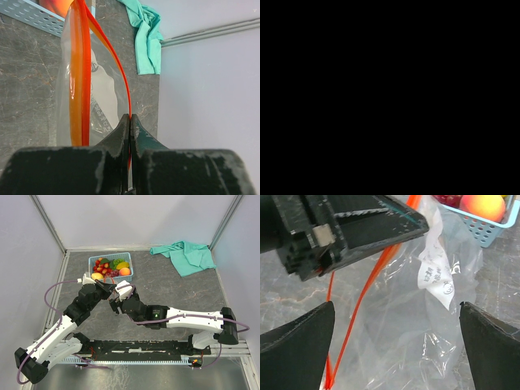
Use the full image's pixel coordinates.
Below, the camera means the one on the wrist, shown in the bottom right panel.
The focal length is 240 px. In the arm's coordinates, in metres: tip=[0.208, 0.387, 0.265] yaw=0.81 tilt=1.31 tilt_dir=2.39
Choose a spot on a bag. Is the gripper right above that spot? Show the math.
Bag: at (411, 332)
Where the gripper would land: (398, 352)
Gap right in the picture ~ 0.021 m
Gap up in the picture ~ 0.030 m
Picture right, in the arm's axes = (cos(yaw), sin(yaw)) = (cos(0.81), sin(0.81)) = (0.689, 0.724)
Picture up, in the arm's axes = (-sin(yaw), cos(yaw)) = (-0.724, 0.689)
Move = gap right * picture right + gap up * picture up = 0.021 * (0.689, 0.724) + 0.030 * (-0.724, 0.689) = (-0.007, 0.036) m
Target = tip + move = (0.208, 0.387) + (-0.007, 0.036) = (0.201, 0.423) m
Distance to move = sqrt((-0.007)**2 + 0.036**2) = 0.037 m
Lined up (within 0.02 m)? 0.037 >= 0.02, so no
